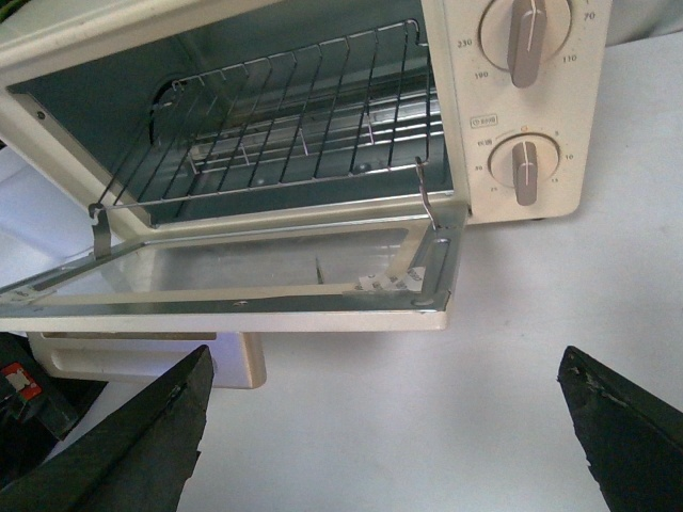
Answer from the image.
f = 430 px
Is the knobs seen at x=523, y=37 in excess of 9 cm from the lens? Yes.
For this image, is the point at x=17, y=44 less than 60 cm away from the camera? Yes.
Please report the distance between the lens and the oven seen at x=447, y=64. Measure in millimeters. Its depth is about 196 mm.
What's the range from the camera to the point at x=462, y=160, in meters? The point at x=462, y=160 sits about 0.241 m away.
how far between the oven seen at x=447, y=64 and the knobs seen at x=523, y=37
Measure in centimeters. Just about 3.7 cm.
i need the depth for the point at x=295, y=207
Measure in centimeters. It's roughly 32.8 cm from the lens.
